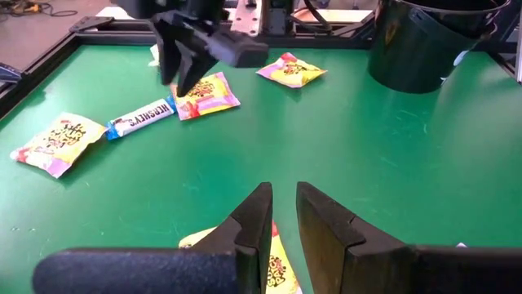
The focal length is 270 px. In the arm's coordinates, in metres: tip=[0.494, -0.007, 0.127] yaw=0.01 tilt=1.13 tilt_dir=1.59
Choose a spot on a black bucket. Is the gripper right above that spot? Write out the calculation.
Black bucket: pixel (426, 36)
Where the gripper would land: below the image
Error right in the image ≈ 0.177 m
Error up in the image ≈ 0.243 m
Image right, in the arm's axes = (cos(yaw), sin(yaw)) = (cos(0.01), sin(0.01)) = (1.000, 0.010)
Image up, in the arm's axes = (-sin(yaw), cos(yaw)) = (-0.010, 1.000)
Move = error right × image right + error up × image up = 0.177 × (1.000, 0.010) + 0.243 × (-0.010, 1.000) = (0.175, 0.245) m
Target = tip + move = (0.494, -0.007) + (0.175, 0.245) = (0.669, 0.238) m
Length of the move = √(0.175² + 0.245²) = 0.301 m
Lined up (within 0.02 m)? 0.301 ≥ 0.02, so no
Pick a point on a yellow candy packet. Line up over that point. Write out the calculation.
Yellow candy packet: pixel (55, 147)
Where the gripper would land: below the image
Error right in the image ≈ -0.246 m
Error up in the image ≈ 0.142 m
Image right, in the arm's axes = (cos(yaw), sin(yaw)) = (cos(0.01), sin(0.01)) = (1.000, 0.010)
Image up, in the arm's axes = (-sin(yaw), cos(yaw)) = (-0.010, 1.000)
Move = error right × image right + error up × image up = -0.246 × (1.000, 0.010) + 0.142 × (-0.010, 1.000) = (-0.247, 0.140) m
Target = tip + move = (0.494, -0.007) + (-0.247, 0.140) = (0.247, 0.133) m
Length of the move = √((-0.247)² + 0.140²) = 0.284 m
Lined up already (within 0.02 m)? 0.284 ≥ 0.02, so no
